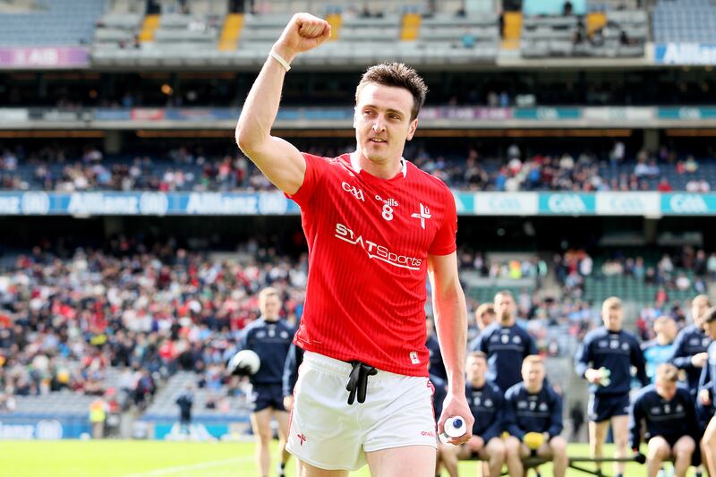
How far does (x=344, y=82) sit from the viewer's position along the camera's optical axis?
137 ft

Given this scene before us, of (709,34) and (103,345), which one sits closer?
(103,345)

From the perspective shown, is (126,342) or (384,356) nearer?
(384,356)

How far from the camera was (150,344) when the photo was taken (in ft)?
97.2

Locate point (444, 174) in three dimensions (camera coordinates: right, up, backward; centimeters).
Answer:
(311, 232, -3859)

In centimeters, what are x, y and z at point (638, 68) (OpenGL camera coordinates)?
(1050, 636, -4009)

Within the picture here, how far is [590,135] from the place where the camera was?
4056 cm

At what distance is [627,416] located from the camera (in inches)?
518

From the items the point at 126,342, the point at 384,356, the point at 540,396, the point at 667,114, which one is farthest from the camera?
the point at 667,114

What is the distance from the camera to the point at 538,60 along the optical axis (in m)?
38.7

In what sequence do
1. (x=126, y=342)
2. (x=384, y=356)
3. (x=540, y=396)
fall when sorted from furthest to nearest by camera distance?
(x=126, y=342) → (x=540, y=396) → (x=384, y=356)

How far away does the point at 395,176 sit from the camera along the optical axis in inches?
190

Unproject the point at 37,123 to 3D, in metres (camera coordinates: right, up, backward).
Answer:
(-12.14, 4.33, -40.53)

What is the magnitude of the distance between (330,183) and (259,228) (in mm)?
36011

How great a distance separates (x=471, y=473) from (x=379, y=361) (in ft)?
38.0

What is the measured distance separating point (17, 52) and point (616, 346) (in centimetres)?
3280

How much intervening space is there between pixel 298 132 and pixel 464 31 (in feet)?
24.1

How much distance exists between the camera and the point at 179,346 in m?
29.4

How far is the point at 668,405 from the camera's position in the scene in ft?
37.2

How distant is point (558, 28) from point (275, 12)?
11562mm

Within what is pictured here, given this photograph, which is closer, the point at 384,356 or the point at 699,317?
the point at 384,356

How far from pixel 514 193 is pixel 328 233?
3258 centimetres

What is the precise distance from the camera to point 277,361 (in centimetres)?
1275
